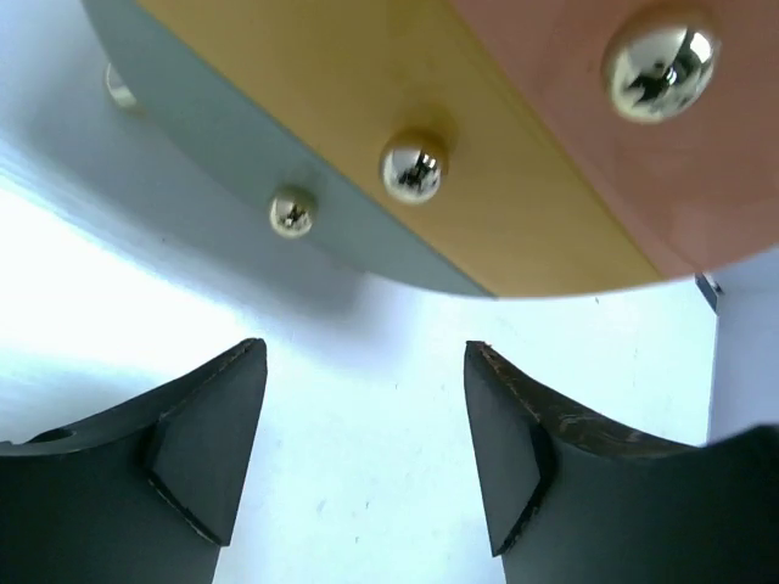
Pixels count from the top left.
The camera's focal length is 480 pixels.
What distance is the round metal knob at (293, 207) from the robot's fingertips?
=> ~87 mm
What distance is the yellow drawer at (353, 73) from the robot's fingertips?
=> ~81 mm
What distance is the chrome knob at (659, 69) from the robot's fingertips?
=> ~103 mm
